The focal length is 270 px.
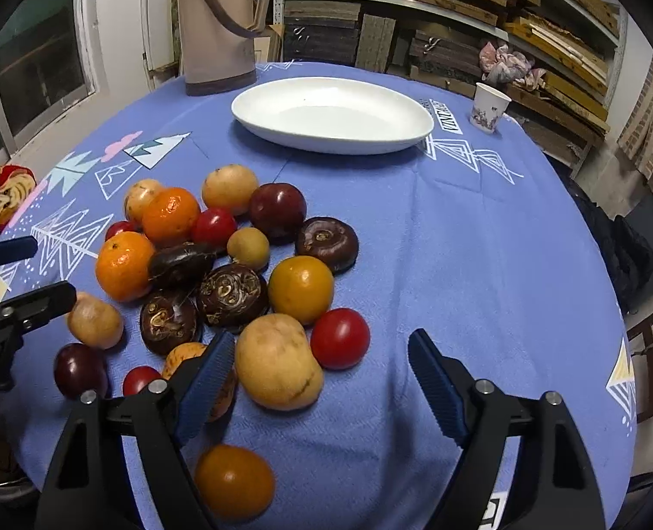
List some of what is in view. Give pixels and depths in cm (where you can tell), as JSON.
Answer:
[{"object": "tall beige thermos jug", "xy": [216, 36]}, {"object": "empty white plate", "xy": [330, 109], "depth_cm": 34.0}, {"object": "paper cup", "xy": [488, 107], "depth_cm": 34.8}]

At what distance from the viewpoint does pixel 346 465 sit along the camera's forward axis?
10.7 centimetres

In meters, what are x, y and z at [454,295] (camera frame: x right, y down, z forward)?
(0.092, 0.022, 0.173)

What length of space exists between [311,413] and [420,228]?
16.3cm

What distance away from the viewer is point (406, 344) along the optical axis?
0.15 metres

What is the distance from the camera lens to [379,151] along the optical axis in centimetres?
24.3

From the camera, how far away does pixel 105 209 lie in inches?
8.02

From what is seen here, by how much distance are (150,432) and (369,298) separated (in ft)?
0.47

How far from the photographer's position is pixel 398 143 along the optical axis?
9.22 inches

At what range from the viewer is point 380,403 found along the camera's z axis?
129 millimetres

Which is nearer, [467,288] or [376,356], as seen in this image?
[376,356]

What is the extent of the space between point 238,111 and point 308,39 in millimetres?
1252

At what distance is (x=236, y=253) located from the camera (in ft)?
0.52

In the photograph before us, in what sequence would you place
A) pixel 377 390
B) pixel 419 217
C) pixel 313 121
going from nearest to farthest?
pixel 377 390
pixel 419 217
pixel 313 121

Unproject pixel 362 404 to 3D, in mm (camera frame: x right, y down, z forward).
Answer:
(20, 75, 128)

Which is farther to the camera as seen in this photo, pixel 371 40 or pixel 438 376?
pixel 371 40

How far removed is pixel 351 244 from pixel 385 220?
0.182 ft

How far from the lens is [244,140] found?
0.918 feet
